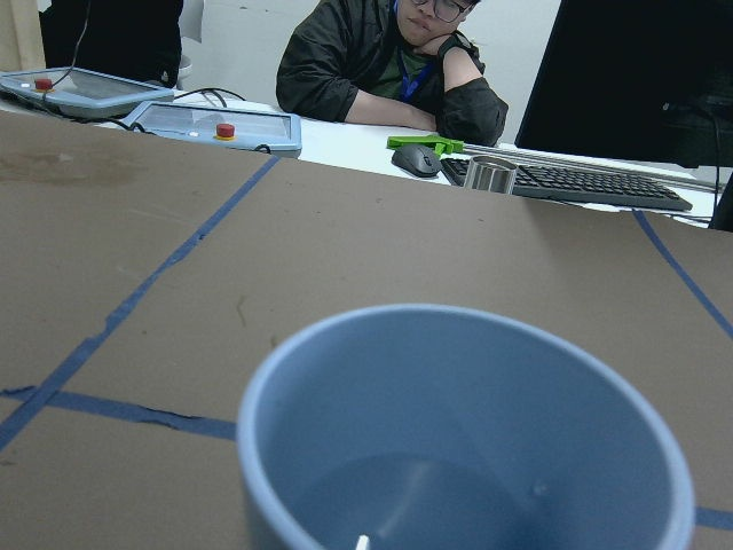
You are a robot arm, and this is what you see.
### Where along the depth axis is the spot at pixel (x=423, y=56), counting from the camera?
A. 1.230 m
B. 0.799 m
A

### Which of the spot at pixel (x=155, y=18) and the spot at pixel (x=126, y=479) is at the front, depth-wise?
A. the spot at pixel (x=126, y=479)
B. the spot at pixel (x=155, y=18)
A

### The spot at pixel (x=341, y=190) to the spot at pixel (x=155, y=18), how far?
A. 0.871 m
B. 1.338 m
B

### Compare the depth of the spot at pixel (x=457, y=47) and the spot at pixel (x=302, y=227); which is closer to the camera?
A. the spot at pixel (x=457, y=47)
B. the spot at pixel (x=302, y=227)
B

